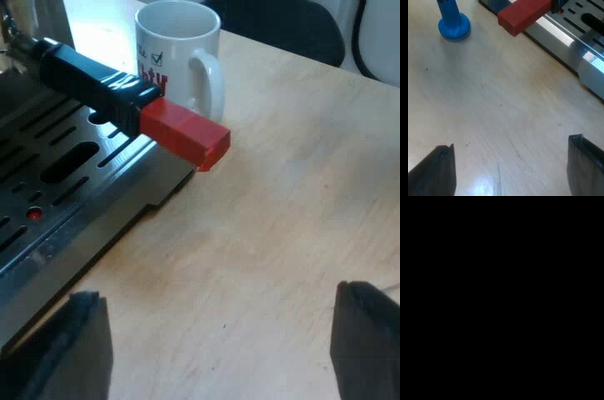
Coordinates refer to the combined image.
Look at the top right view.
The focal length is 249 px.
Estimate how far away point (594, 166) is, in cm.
8.8
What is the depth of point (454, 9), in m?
0.37
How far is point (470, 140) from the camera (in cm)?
34.1
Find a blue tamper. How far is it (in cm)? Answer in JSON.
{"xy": [453, 22], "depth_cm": 38.6}
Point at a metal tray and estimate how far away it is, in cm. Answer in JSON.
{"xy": [593, 61], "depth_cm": 31.8}
